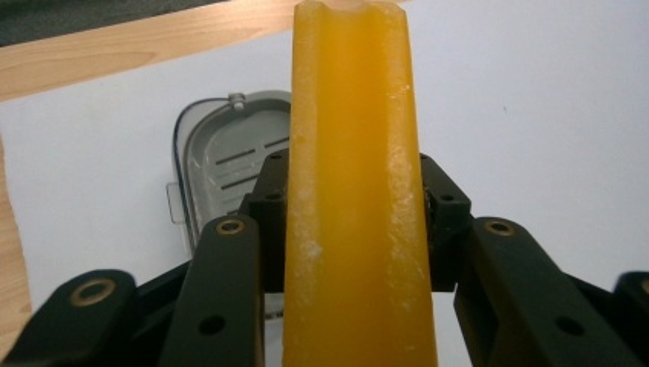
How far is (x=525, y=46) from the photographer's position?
0.302 m

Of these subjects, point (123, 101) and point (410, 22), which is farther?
point (410, 22)

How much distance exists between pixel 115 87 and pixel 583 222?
14.26 inches

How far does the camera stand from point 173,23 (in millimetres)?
281

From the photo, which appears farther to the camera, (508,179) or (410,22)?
(410,22)

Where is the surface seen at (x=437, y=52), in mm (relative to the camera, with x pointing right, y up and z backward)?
(97, 113, -285)

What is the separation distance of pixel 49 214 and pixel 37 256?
25mm

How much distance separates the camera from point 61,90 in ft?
0.758

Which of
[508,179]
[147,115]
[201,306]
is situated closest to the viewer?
[201,306]

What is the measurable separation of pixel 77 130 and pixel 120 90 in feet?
0.130

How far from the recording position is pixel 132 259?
20.3cm

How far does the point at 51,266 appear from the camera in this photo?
0.197 metres

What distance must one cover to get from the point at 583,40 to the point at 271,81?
0.985 feet

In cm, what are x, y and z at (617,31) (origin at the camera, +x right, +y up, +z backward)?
(28.8, 15.0, -32.5)

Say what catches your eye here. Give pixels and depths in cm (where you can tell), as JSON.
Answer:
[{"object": "orange bar", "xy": [352, 115]}, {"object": "grey slotted dish", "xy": [221, 156], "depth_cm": 20.3}]

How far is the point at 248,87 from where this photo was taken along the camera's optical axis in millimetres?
252

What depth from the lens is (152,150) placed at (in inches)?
8.93

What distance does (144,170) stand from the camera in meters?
0.222
